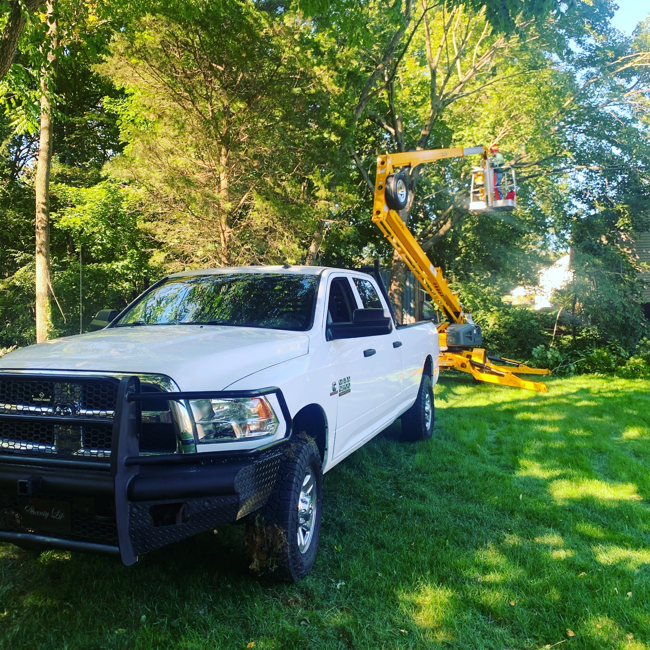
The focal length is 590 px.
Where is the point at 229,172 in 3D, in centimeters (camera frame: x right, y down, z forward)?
(-183, -293, 1137)

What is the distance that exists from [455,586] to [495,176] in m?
9.20

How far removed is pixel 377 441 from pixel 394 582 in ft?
11.7

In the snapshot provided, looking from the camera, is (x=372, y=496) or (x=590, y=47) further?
(x=590, y=47)

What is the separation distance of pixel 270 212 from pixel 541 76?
10827 mm

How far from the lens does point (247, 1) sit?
11133mm

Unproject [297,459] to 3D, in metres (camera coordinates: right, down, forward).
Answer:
(-0.16, 0.79, 3.48)

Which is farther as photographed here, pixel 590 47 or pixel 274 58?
pixel 590 47

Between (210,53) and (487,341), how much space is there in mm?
10581

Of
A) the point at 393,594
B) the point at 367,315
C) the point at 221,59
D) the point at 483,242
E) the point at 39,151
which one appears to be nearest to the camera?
the point at 393,594

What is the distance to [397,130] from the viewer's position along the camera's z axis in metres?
18.2

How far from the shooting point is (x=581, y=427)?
8.14 meters

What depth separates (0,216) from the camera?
21609 mm

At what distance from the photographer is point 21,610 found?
3.20 meters

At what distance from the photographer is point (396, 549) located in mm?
4070

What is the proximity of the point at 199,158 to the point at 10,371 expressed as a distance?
898 cm

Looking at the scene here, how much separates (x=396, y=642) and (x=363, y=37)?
455 inches

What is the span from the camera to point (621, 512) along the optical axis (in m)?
4.86

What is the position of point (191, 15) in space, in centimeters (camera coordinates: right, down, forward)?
(-226, -523, 999)

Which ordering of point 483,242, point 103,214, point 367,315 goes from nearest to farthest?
point 367,315, point 103,214, point 483,242

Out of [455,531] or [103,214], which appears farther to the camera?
[103,214]

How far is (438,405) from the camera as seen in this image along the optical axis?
1005cm

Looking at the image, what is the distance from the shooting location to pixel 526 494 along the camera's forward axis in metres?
5.28
